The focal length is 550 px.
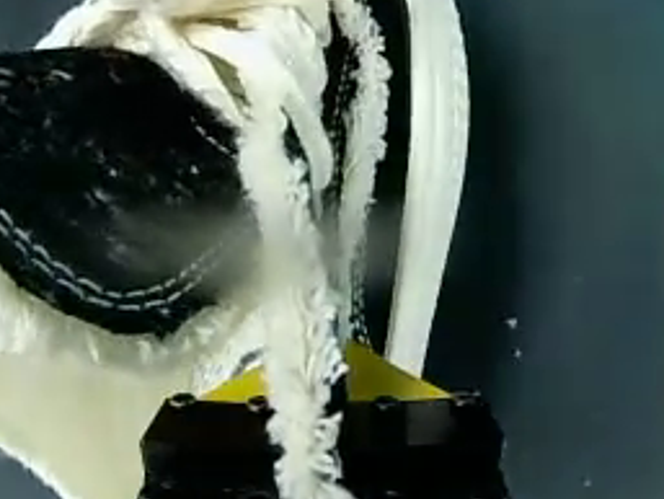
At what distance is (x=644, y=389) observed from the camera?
8.56 inches

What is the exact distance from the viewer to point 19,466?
20.8cm

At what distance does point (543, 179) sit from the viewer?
0.680 ft

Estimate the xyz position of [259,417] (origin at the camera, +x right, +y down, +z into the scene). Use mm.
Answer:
(-12, 29, 90)

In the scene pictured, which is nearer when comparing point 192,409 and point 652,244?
point 192,409

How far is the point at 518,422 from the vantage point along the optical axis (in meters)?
0.21

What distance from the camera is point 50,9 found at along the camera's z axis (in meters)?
0.19

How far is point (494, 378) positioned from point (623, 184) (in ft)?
0.32

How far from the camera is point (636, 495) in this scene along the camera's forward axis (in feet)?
0.73

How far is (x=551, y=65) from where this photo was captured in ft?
0.67

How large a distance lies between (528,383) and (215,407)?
161 millimetres

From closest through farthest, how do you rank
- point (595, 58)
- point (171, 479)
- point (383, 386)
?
1. point (171, 479)
2. point (383, 386)
3. point (595, 58)

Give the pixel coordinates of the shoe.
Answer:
(148, 187)

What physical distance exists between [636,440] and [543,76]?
175mm

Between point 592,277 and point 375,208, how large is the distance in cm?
9.8

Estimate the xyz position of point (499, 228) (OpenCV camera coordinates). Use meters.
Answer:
(0.066, -0.007, 0.208)

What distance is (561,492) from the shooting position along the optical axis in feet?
0.72

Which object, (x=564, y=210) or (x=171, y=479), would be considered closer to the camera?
(x=171, y=479)
